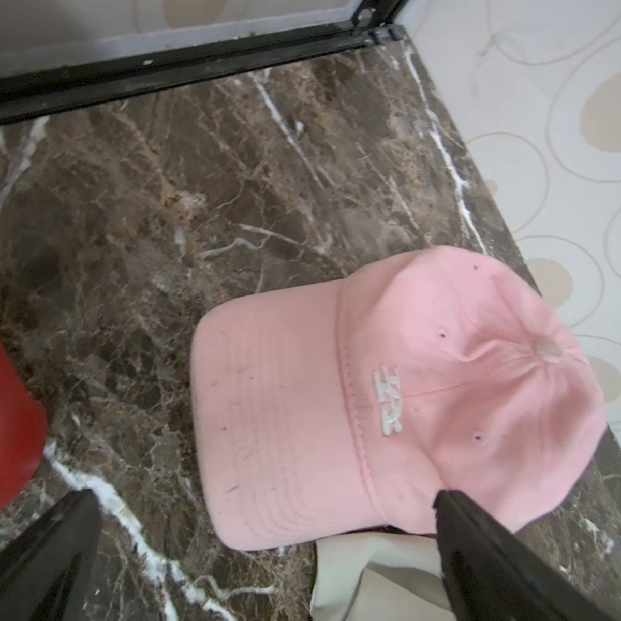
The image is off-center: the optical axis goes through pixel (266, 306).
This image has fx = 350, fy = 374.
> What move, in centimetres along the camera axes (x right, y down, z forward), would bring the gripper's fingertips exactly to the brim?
(0.7, 1.7, 6.3)
